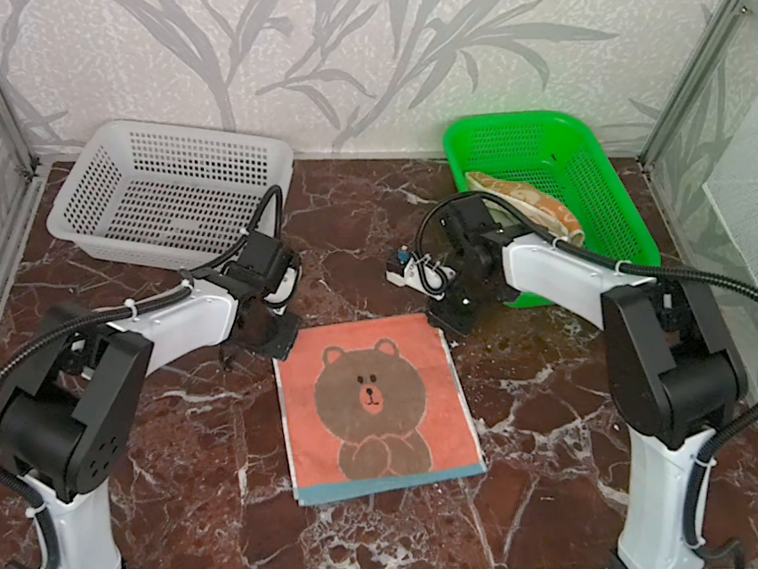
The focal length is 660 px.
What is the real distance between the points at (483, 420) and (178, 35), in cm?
76.1
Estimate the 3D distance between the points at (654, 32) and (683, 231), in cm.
36.4
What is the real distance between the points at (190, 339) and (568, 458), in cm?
56.3
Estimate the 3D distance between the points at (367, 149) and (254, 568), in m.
0.753
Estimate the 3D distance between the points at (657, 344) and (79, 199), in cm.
86.8
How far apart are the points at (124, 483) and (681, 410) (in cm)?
66.2
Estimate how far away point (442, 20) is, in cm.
106.9
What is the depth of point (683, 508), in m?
0.593
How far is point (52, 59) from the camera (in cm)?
110.7
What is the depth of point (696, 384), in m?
0.551
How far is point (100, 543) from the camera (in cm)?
61.7
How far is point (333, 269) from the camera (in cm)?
108.6
